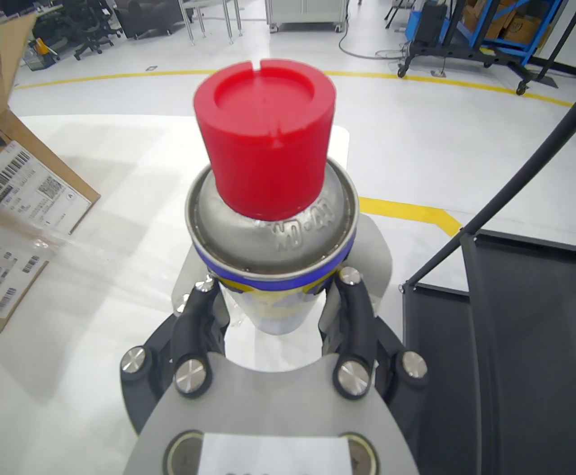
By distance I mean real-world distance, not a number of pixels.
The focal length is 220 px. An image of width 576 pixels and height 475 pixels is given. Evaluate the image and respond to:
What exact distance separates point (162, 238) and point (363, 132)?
4.859 feet

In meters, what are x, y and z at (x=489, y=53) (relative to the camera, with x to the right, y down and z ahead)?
(1.892, -1.565, 1.630)

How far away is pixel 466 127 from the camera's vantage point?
4.435ft

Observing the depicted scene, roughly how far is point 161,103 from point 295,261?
238.2 centimetres

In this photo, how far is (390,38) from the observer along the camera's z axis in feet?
7.38

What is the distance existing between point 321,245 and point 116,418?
27.5 centimetres

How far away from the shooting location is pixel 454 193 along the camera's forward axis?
1.07 meters

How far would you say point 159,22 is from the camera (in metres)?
3.07

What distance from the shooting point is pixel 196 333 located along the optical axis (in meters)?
0.07

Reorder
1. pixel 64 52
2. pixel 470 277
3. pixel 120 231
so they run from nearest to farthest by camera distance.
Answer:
pixel 120 231 → pixel 470 277 → pixel 64 52

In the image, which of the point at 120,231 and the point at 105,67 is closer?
the point at 120,231

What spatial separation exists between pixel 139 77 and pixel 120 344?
3.08 metres

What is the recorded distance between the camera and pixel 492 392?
0.966 feet

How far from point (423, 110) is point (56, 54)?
5.28 m

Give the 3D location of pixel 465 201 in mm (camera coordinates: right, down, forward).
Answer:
(969, -139, 1039)

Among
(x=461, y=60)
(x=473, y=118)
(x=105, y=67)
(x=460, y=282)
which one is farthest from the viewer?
(x=105, y=67)

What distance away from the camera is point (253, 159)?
50 mm

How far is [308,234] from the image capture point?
0.07 meters

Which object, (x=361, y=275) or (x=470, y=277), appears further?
(x=470, y=277)

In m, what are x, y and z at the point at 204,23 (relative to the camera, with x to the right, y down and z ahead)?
(-1.165, -3.276, 3.197)

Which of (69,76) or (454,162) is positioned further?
(69,76)

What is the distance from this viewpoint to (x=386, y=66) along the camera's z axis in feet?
6.14

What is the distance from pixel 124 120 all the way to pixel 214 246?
0.57 metres
